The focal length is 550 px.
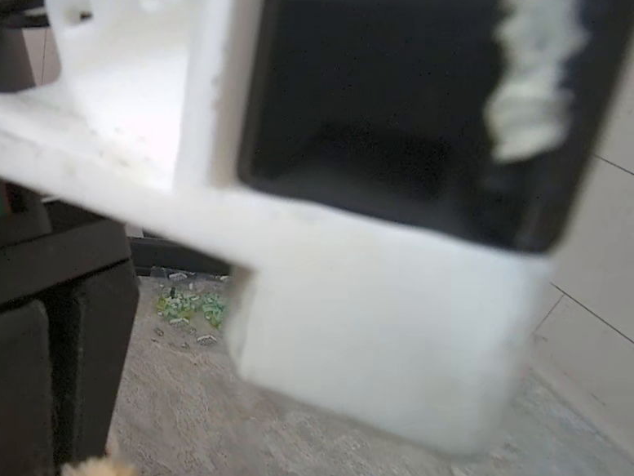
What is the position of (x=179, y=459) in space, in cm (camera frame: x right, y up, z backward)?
(-10.2, -15.8, -40.8)

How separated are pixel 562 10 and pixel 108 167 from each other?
0.043 m

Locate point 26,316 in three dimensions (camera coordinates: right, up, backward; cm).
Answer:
(-5.0, -1.3, -8.7)

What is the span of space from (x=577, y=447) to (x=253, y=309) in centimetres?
62.5

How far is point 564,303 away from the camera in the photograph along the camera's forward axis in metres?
0.703

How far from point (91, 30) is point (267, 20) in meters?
0.031

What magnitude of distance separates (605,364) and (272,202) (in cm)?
68.2

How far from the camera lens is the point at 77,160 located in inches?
2.43

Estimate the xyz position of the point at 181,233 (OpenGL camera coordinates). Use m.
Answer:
(-0.015, 0.000, -0.062)

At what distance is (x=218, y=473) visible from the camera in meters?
0.414

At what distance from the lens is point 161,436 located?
41.6 cm

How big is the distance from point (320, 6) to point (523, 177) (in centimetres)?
2.3

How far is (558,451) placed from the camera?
23.72 inches

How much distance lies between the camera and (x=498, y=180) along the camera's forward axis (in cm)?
5.7

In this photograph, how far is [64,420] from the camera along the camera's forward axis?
10.4 cm

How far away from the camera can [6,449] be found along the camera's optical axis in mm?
83

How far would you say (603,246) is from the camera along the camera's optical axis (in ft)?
2.220

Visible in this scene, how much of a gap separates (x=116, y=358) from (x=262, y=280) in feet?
0.227
